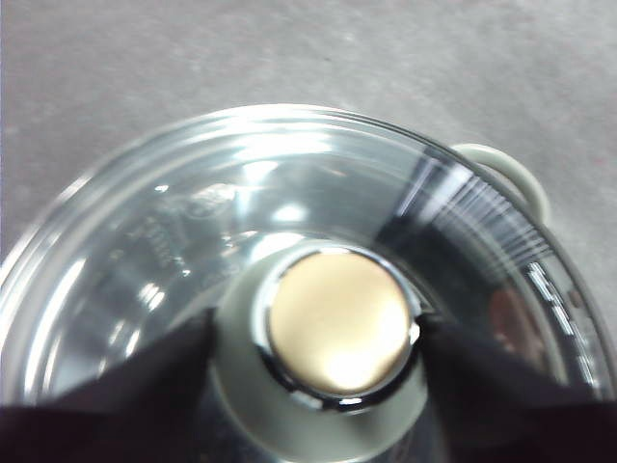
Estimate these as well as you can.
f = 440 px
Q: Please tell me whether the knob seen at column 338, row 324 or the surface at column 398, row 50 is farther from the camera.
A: Of the knob seen at column 338, row 324 and the surface at column 398, row 50, the more remote from the camera is the surface at column 398, row 50.
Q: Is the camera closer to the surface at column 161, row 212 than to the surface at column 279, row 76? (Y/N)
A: Y.
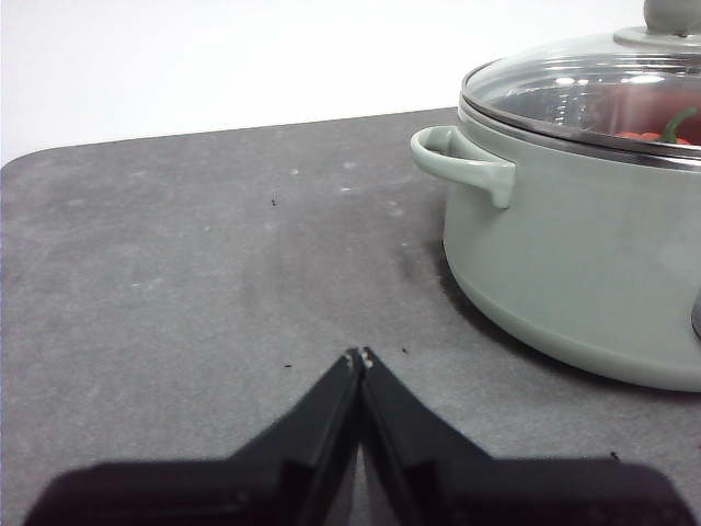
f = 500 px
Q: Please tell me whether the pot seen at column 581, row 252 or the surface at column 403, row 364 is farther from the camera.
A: Of the pot seen at column 581, row 252 and the surface at column 403, row 364, the more remote from the camera is the surface at column 403, row 364.
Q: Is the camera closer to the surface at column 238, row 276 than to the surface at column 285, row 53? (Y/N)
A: Y.
